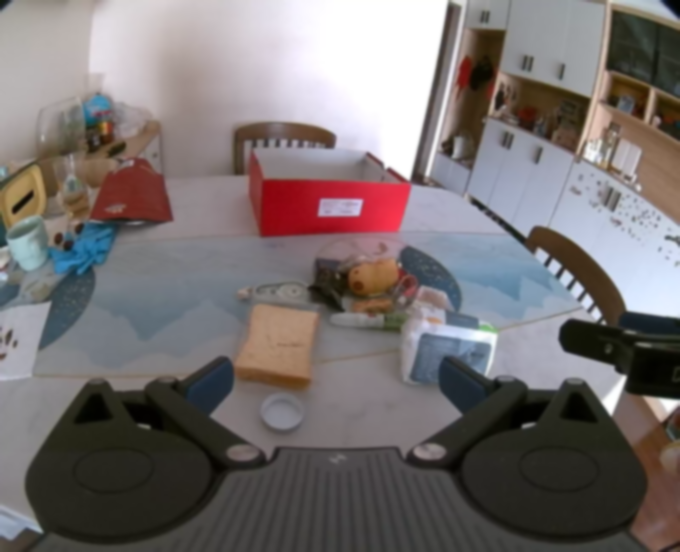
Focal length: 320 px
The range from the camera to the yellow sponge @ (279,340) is 13.3 inches.
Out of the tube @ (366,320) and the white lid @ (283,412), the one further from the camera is the tube.
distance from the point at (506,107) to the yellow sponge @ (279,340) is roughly 121.7 inches
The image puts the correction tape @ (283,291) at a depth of 16.4 inches.
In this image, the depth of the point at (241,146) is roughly 49.8 inches.
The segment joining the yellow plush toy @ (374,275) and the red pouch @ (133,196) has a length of 19.6 inches.
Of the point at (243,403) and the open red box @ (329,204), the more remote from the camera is the open red box @ (329,204).
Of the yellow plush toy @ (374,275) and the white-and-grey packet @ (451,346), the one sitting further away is the yellow plush toy.
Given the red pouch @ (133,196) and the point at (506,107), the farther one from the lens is the point at (506,107).
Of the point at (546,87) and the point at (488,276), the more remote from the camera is the point at (546,87).
